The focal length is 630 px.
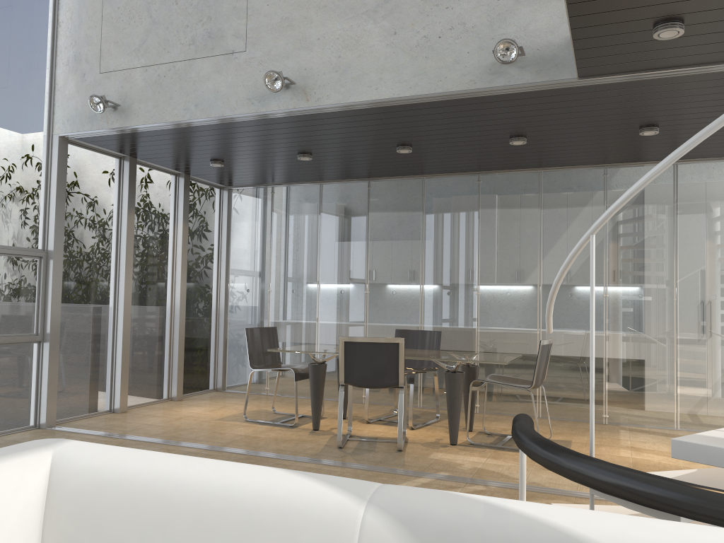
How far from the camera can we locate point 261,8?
504 cm

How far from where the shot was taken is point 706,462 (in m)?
1.88

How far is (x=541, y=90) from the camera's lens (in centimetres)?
435

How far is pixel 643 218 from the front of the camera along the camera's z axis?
6437 millimetres

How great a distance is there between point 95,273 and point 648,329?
5.64 meters

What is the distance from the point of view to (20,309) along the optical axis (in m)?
5.56

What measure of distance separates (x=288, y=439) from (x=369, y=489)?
3.95 m

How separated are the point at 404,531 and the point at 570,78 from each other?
3.45 m

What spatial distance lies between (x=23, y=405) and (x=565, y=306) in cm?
536

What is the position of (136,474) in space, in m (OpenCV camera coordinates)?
(-0.67, 0.60, 1.86)

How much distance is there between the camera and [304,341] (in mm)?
7824

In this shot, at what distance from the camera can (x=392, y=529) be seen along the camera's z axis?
5.04 ft

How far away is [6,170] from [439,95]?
3.77 meters

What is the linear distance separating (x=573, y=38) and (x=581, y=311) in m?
3.74

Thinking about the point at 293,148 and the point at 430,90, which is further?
the point at 293,148

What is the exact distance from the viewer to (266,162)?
22.2 feet

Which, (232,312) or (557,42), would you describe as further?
(232,312)

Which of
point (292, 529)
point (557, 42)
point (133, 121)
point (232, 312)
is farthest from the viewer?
point (232, 312)

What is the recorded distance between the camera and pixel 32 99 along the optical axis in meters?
5.67

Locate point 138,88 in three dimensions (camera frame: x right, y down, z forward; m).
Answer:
(-1.95, -1.60, 5.47)

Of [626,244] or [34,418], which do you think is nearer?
[34,418]

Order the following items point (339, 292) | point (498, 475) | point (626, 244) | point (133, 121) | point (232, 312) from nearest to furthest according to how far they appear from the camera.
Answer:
point (498, 475) < point (133, 121) < point (626, 244) < point (339, 292) < point (232, 312)

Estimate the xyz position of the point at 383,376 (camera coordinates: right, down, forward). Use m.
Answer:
(0.18, 0.86, 5.14)
